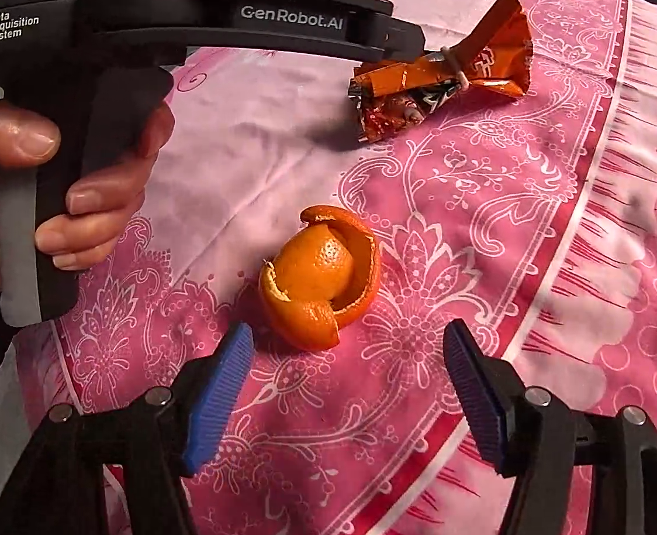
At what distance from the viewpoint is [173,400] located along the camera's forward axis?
7.8cm

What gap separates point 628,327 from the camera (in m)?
0.115

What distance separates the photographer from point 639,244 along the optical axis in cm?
13.0

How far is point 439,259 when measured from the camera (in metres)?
0.169

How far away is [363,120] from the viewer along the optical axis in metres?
0.207

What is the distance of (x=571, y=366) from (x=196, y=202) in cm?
24.5

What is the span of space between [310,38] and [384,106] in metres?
0.137

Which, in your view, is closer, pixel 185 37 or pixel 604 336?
pixel 185 37

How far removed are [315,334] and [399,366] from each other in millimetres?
39

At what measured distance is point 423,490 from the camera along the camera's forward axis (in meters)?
0.119

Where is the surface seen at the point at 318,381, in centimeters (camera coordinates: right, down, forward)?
(-0.5, 5.2, 15.7)

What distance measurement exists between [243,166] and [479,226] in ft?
0.541

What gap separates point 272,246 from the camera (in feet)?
0.663

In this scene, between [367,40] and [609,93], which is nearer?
[367,40]

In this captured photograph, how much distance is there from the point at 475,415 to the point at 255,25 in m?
0.116

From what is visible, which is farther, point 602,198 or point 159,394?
point 602,198

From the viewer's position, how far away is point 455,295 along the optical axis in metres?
0.158

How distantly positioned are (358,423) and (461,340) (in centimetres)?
6.2

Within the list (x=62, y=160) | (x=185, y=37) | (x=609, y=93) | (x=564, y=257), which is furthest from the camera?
(x=609, y=93)

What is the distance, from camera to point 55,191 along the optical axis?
0.100 m

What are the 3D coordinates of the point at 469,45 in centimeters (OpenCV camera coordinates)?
(8.1, -12.7, 16.7)

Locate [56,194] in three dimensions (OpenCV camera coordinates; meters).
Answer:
(-0.099, -0.023, 0.101)

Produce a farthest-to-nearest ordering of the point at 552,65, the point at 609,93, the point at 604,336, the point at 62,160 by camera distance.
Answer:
1. the point at 552,65
2. the point at 609,93
3. the point at 604,336
4. the point at 62,160
